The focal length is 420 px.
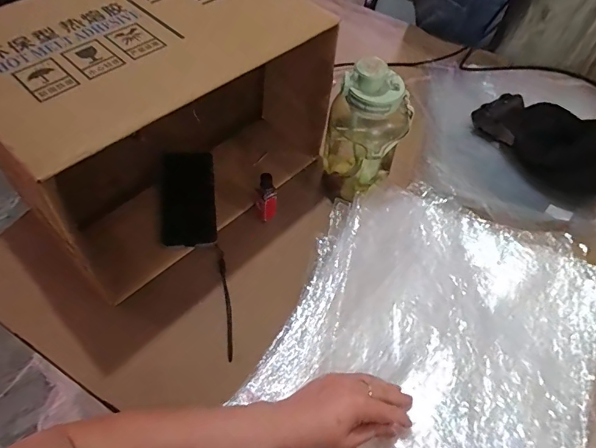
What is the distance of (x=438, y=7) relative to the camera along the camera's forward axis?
913 millimetres

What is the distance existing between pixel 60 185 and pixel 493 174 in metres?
0.655

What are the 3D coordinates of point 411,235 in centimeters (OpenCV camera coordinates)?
(15.9, 1.7, 59.1)

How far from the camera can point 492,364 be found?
50.2cm

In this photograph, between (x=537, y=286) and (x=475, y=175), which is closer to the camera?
(x=537, y=286)

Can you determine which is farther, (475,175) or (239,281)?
(475,175)

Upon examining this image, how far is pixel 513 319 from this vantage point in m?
0.530

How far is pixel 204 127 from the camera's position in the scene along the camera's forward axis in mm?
606

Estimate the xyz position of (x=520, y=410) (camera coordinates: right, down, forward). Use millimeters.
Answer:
(247, 207, 468)

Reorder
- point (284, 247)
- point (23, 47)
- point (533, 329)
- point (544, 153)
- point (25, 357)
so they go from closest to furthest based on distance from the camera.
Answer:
point (23, 47)
point (533, 329)
point (284, 247)
point (544, 153)
point (25, 357)

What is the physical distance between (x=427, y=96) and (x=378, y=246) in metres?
0.385

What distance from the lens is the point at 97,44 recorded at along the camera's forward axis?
0.459 metres

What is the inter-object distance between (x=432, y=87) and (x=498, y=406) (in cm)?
58.9

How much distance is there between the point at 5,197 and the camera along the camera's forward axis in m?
1.443

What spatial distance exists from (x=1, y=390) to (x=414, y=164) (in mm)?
1247

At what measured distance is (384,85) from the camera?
1.722 ft

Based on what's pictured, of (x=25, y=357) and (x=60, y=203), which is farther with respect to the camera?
(x=25, y=357)

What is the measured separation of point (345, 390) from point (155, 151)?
407mm

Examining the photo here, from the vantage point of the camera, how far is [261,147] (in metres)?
0.670

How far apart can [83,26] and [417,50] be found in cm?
68.7

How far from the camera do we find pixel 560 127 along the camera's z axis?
2.219 feet

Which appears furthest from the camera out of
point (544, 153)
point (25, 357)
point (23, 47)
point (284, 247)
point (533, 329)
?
point (25, 357)

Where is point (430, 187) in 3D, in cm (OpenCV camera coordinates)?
(21.2, -5.8, 67.3)
